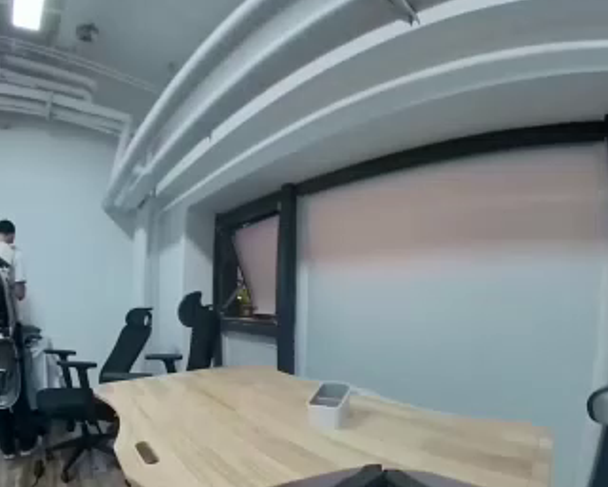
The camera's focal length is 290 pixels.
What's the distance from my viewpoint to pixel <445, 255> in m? 1.18 m
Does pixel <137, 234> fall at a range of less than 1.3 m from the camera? No
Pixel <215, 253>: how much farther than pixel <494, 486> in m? 2.33 m
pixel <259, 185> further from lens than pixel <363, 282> Yes
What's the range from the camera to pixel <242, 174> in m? 1.90 m
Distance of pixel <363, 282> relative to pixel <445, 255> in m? 0.47 m
